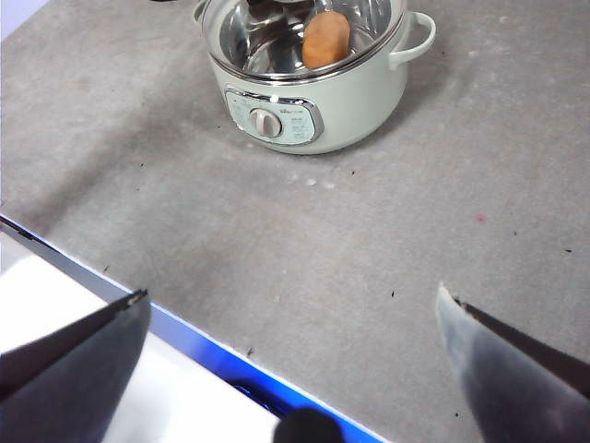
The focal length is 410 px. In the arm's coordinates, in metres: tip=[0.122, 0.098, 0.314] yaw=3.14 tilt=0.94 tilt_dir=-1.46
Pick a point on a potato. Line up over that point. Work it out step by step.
Potato: at (326, 39)
Going straight down, the gripper lands at: (347, 419)
Offset right in the image ≈ 0.000 m
Offset up in the image ≈ 0.407 m
Image right, in the arm's axes = (cos(yaw), sin(yaw)) = (cos(3.14), sin(3.14)) = (-1.000, 0.002)
Image up, in the arm's axes = (-sin(yaw), cos(yaw)) = (-0.002, -1.000)
Move = offset right * image right + offset up * image up = 0.000 * (-1.000, 0.002) + 0.407 * (-0.002, -1.000) = (-0.001, -0.407) m
New position = tip + move = (0.122, 0.098) + (-0.001, -0.407) = (0.121, -0.309) m
Distance to move = sqrt((-0.001)^2 + (-0.407)^2) = 0.407 m
Lined up before the move (within 0.02 m)? 0.407 >= 0.02, so no
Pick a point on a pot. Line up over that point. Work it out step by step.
Pot: at (313, 101)
Going straight down, the gripper lands at: (347, 419)
Offset right in the image ≈ -0.015 m
Offset up in the image ≈ 0.294 m
Image right, in the arm's axes = (cos(yaw), sin(yaw)) = (cos(3.14), sin(3.14)) = (-1.000, 0.002)
Image up, in the arm's axes = (-sin(yaw), cos(yaw)) = (-0.002, -1.000)
Move = offset right * image right + offset up * image up = -0.015 * (-1.000, 0.002) + 0.294 * (-0.002, -1.000) = (0.014, -0.294) m
New position = tip + move = (0.122, 0.098) + (0.014, -0.294) = (0.136, -0.196) m
Distance to move = sqrt(0.014^2 + (-0.294)^2) = 0.294 m
Lined up before the move (within 0.02 m)? 0.294 >= 0.02, so no
